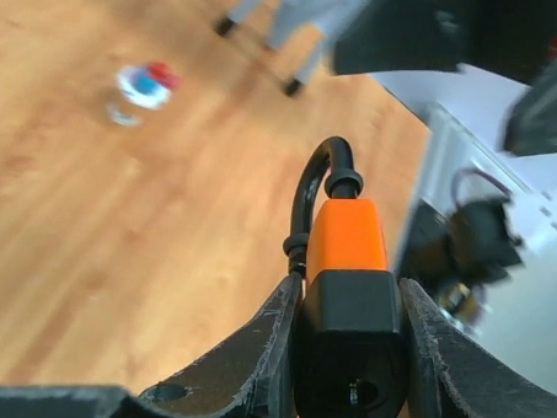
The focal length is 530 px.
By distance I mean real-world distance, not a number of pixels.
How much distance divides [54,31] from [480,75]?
56.0cm

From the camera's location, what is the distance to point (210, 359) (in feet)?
0.294

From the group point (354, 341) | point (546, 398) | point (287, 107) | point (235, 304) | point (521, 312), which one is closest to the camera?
point (546, 398)

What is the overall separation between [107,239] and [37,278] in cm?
6.2

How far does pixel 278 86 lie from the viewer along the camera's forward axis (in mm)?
645

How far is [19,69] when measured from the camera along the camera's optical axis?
0.487 metres

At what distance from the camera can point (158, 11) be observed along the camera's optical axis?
1.952 ft

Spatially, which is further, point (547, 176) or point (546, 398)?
point (547, 176)

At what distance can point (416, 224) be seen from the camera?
0.670 m

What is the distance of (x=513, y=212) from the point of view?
519mm

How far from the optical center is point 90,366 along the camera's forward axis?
417 millimetres

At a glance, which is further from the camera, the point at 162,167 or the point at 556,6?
the point at 162,167

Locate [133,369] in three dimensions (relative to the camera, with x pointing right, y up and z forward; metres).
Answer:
(-0.111, -0.125, 0.431)

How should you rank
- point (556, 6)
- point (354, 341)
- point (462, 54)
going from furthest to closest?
point (462, 54) > point (556, 6) > point (354, 341)

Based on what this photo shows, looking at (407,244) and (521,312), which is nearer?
(407,244)

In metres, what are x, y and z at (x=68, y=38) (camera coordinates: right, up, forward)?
(-0.190, 0.156, 0.523)

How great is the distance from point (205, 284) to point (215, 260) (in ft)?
0.089

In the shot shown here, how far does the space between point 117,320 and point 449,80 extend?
595mm

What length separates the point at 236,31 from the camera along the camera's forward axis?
2.121 feet

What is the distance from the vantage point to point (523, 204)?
20.23 inches

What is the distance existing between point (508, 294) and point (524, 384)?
2.345 ft

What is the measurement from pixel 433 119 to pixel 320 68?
213 mm

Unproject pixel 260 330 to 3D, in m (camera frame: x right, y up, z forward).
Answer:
(-0.003, -0.023, 0.101)
